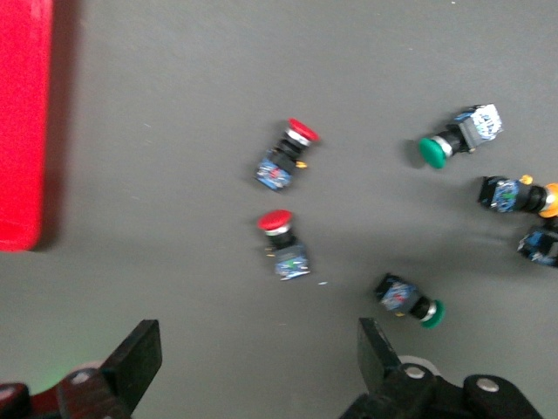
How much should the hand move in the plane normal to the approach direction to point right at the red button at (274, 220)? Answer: right by 0.1 inches, up by 1.4 inches
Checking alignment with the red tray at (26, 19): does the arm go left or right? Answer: left
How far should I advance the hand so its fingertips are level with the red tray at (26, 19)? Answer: 8.0 inches
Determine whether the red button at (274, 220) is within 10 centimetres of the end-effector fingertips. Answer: no
